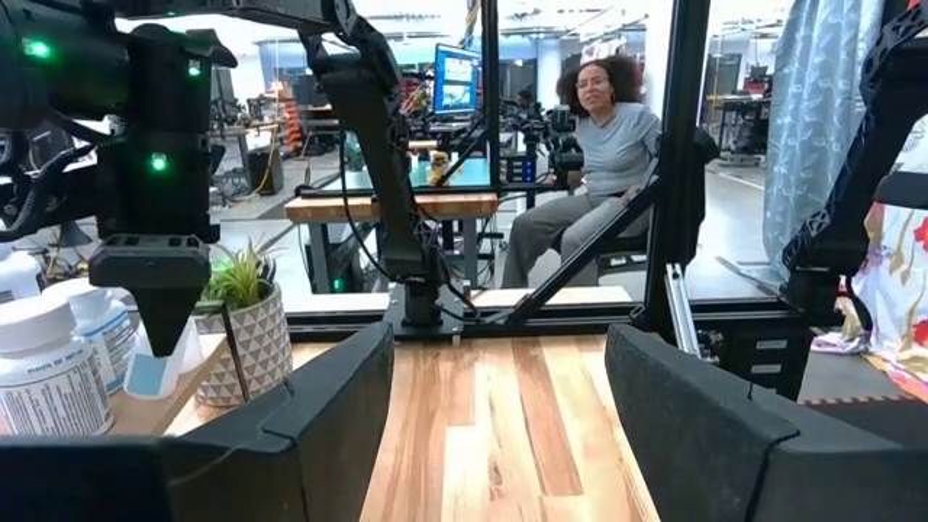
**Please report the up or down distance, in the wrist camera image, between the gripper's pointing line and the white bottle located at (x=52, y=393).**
11.6 centimetres down

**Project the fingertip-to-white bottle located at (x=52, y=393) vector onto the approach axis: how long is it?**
14.3 centimetres

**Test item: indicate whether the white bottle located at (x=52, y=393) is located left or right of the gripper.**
left

